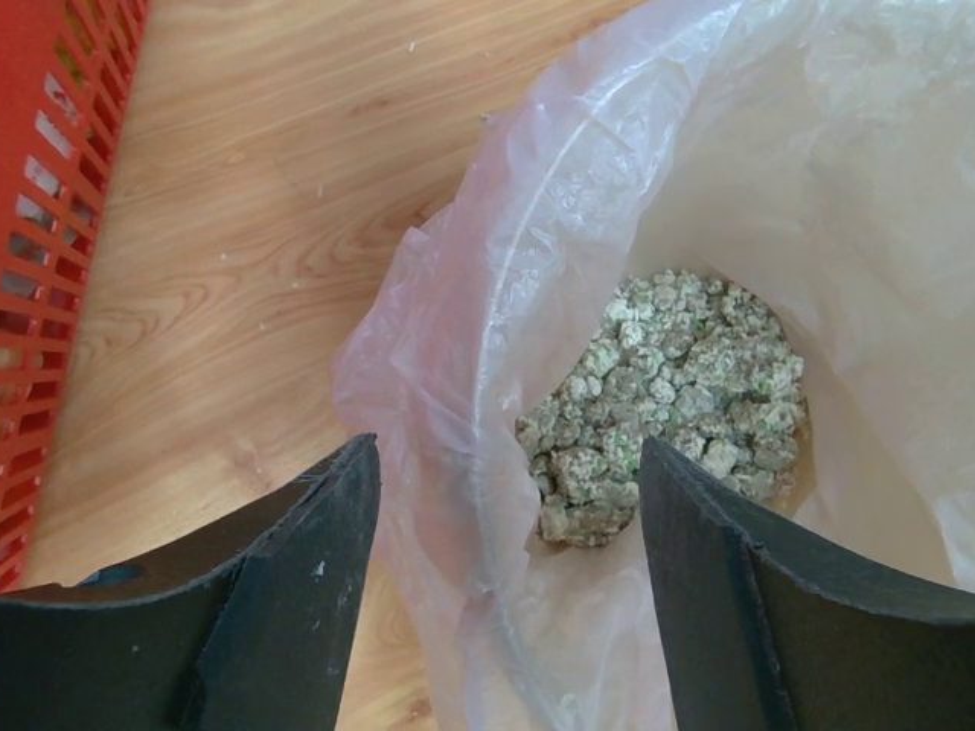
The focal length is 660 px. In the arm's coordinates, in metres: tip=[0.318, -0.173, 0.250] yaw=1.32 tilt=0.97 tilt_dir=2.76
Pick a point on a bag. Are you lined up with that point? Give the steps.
Bag: pixel (872, 153)
Where the gripper would land, going straight down: (508, 448)
Error right in the image ~ 0.144 m
Error up in the image ~ 0.104 m
Image right, in the arm's axes = (cos(yaw), sin(yaw)) = (cos(1.32), sin(1.32)) = (0.248, 0.969)
Image up, in the arm's axes = (-sin(yaw), cos(yaw)) = (-0.969, 0.248)
Move = error right * image right + error up * image up = 0.144 * (0.248, 0.969) + 0.104 * (-0.969, 0.248) = (-0.065, 0.165) m
New position = tip + move = (0.318, -0.173) + (-0.065, 0.165) = (0.253, -0.008) m
Length of the move = sqrt((-0.065)**2 + 0.165**2) = 0.177 m
Lined up (within 0.02 m)? 0.177 >= 0.02, so no
